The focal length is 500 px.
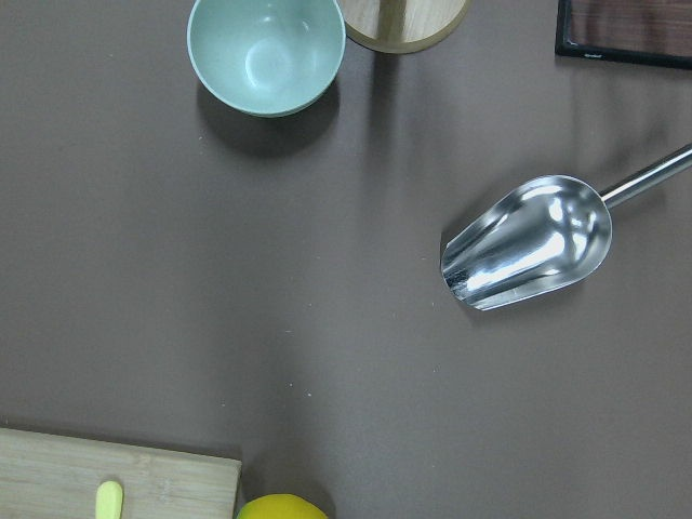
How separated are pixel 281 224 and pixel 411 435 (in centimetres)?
23.1

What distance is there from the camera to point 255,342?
46.5 centimetres

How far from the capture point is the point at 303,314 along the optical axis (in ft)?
1.534

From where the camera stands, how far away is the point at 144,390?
0.461 metres

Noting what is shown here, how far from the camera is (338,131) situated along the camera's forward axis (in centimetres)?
47.8

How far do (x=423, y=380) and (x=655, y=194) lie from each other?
0.939ft

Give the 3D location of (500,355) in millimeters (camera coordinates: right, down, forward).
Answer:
(143, 91, 468)

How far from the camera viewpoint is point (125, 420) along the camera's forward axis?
0.459 metres

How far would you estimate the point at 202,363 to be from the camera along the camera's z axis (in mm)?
463

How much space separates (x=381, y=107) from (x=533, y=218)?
0.580 feet

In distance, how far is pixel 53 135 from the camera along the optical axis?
0.472 meters

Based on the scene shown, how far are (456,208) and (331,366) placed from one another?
19.0cm

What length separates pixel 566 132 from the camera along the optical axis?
482 mm

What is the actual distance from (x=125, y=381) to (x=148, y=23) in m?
0.341

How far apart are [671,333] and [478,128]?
0.878 ft

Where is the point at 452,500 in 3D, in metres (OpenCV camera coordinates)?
(0.097, 0.223, 0.460)

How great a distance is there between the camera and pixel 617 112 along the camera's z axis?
484 mm

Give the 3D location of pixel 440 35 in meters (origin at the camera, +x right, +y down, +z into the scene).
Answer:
(0.090, -0.214, 0.480)
